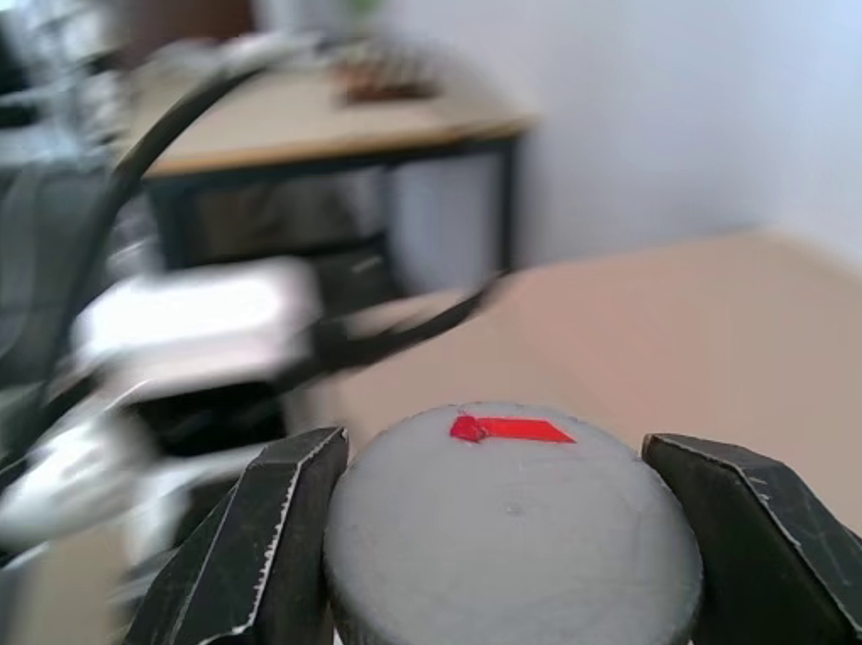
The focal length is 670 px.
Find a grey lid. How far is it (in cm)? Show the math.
Position in the image: (513, 579)
Endpoints: (325, 542), (696, 603)
Size in pixels = √((696 − 325)² + (603 − 542)²) = 376 px
Real size ≈ 4.4 cm
Depth = focal length × real size ÷ size in pixels = 670 × 4.4 ÷ 376 = 7.8 cm
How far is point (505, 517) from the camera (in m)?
0.086
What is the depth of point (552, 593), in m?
0.076
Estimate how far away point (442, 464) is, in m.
0.095
